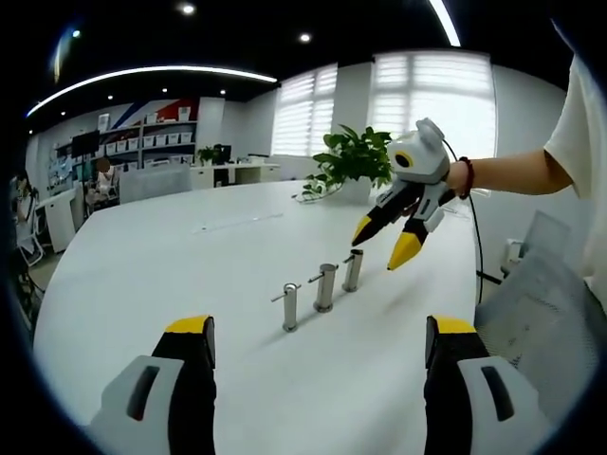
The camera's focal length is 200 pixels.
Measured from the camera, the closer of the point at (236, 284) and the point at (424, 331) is the point at (424, 331).
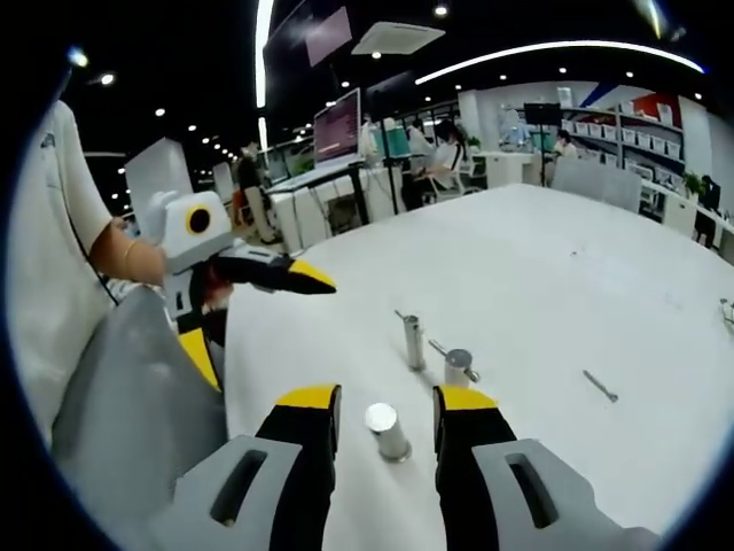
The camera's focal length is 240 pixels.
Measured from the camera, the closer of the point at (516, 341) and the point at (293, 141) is the point at (516, 341).
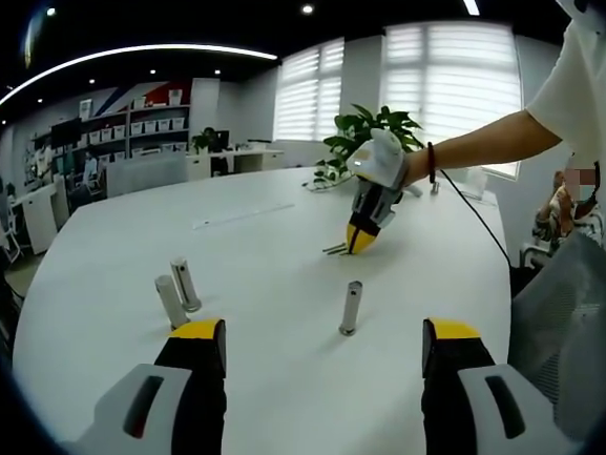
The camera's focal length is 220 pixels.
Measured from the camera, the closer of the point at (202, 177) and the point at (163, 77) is the point at (202, 177).
